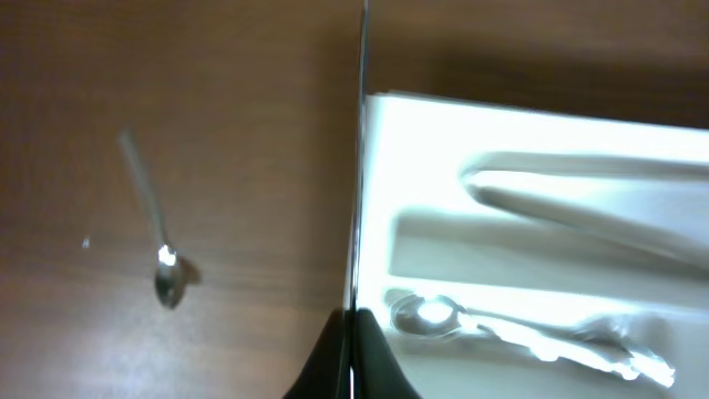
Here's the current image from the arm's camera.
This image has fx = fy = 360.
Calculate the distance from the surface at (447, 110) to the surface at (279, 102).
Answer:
My estimate is 120 millimetres.
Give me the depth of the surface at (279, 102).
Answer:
Roughly 258 millimetres.
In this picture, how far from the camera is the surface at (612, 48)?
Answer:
The surface at (612, 48) sits about 243 millimetres away.
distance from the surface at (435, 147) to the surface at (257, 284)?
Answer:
My estimate is 176 millimetres.
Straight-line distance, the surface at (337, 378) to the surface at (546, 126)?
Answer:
approx 218 millimetres
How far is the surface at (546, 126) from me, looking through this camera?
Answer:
Roughly 224 millimetres.
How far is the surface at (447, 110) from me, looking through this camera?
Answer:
Roughly 209 millimetres.
